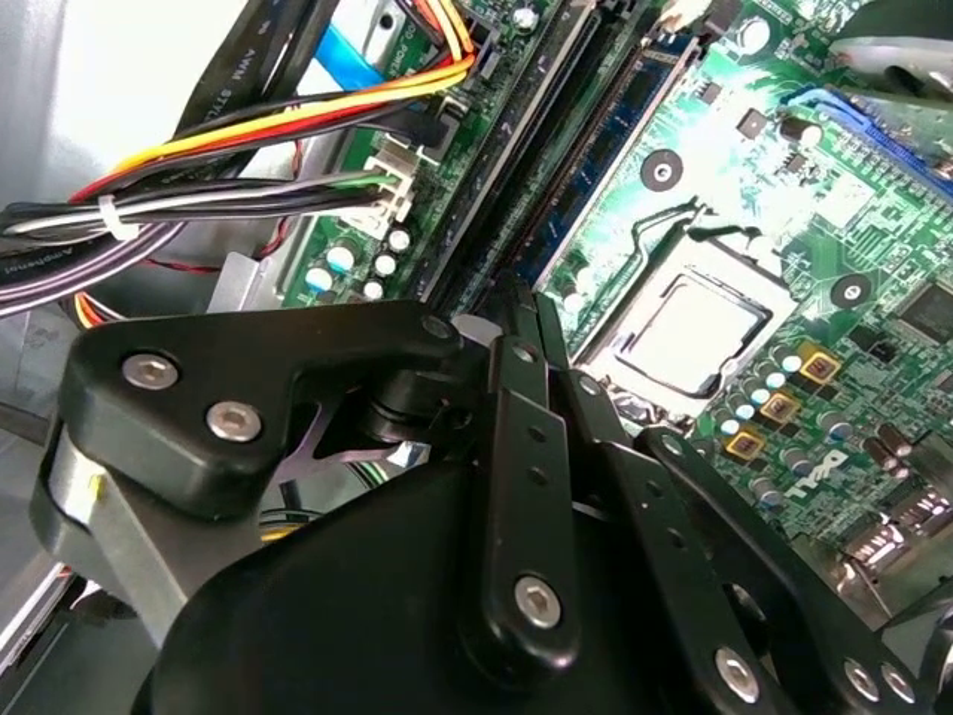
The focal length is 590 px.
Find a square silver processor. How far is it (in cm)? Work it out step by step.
Position in the image: (700, 313)
Edges: (639, 396), (742, 257)
Apparent size = √((742 - 639)² + (396 - 257)²) = 173 px
True size ≈ 5.4 cm
Distance = focal length × true size / apparent size = 590 × 5.4 / 173 = 18.4 cm
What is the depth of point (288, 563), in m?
0.061
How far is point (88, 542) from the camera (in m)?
0.077
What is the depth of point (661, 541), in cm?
8.1
